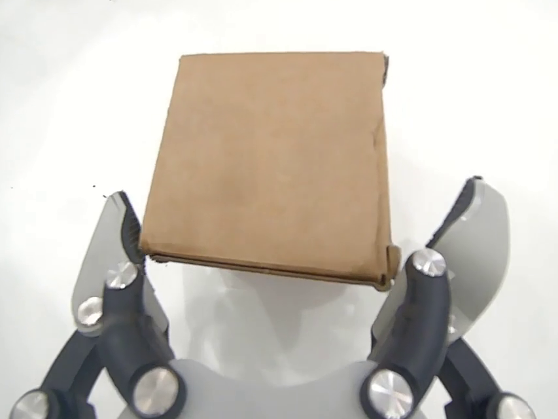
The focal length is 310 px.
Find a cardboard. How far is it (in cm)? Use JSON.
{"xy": [269, 175], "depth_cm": 10.2}
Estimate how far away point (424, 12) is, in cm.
21.7
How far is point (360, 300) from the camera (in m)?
0.164
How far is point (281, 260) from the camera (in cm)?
9.3
